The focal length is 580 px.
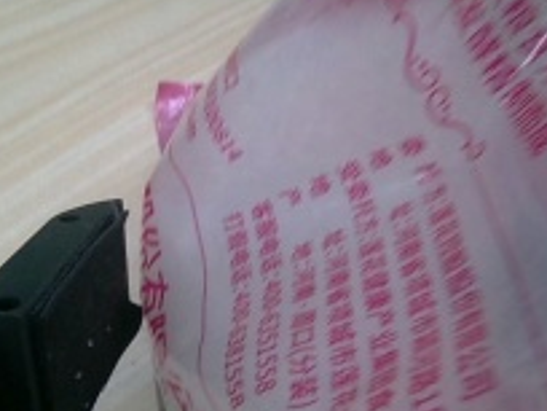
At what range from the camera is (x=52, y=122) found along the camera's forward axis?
0.601ft

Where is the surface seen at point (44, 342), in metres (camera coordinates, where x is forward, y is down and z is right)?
(0.066, 0.016, -0.026)

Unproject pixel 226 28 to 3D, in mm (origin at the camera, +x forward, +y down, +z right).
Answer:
(218, -65, -17)

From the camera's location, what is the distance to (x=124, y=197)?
0.17 metres

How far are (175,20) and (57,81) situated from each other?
50mm

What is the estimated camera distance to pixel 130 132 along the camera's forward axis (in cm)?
18.4

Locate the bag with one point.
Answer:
(521, 251)

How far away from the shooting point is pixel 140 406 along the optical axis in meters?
0.14

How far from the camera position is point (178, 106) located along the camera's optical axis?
0.19 meters

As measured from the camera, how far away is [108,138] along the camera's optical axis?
0.18 m

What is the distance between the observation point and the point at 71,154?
177mm

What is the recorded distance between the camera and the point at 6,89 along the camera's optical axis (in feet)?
0.62
